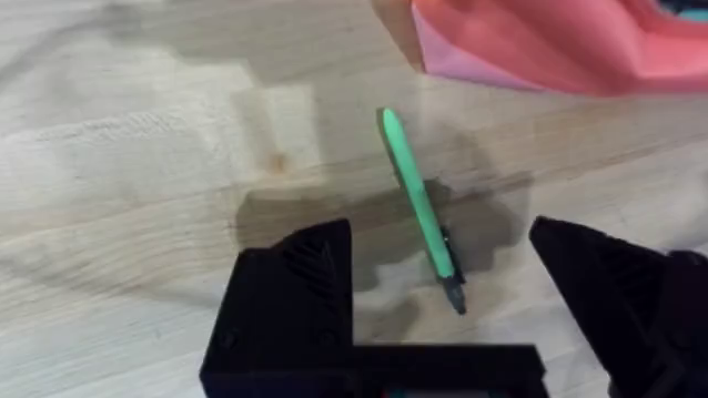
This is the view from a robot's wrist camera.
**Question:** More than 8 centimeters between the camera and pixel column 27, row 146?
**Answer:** Yes.

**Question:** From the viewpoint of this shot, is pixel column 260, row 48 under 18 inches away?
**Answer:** Yes.

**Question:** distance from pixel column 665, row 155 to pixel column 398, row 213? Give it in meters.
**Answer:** 0.209 meters.

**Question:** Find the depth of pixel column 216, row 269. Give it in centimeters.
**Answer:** 22.5 centimeters.

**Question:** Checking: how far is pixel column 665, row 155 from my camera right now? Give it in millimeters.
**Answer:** 297 millimeters.

